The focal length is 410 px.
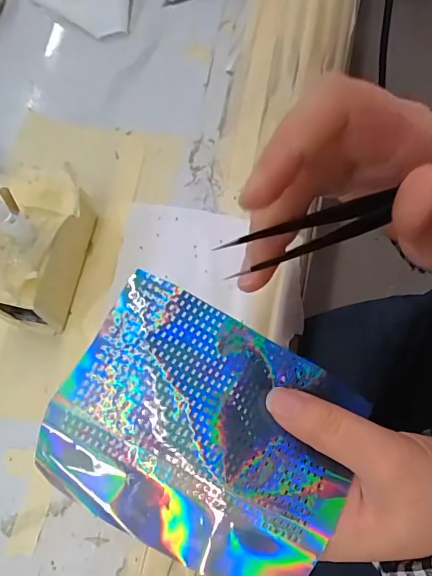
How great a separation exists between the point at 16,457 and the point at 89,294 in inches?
4.01

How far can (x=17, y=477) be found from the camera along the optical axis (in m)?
0.22

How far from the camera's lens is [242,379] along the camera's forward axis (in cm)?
17.2

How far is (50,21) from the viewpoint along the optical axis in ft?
1.19

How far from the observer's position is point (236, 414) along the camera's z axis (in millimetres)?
165

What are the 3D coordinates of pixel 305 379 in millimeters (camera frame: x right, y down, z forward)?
(41, 44, 177)

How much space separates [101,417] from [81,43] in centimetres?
28.7

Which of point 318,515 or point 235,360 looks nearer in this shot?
point 318,515

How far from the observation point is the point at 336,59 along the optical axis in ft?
1.08

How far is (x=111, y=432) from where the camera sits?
0.526ft

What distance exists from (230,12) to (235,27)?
1.6 cm

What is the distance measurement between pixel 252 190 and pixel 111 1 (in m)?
0.27

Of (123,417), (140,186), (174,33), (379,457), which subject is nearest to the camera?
(379,457)

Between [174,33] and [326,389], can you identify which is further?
[174,33]

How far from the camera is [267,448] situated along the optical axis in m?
0.16

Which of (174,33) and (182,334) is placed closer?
(182,334)

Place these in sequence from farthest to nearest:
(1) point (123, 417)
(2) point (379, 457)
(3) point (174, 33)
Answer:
(3) point (174, 33) → (1) point (123, 417) → (2) point (379, 457)

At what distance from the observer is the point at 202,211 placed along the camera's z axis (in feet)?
0.92

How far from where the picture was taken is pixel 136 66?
0.34 meters

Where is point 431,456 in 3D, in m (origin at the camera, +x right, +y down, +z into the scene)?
(0.084, 0.066, 0.140)

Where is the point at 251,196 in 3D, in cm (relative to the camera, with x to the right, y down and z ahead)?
(1.4, -2.5, 15.0)

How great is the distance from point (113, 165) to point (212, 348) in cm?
17.1

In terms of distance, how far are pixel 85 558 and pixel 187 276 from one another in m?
0.17
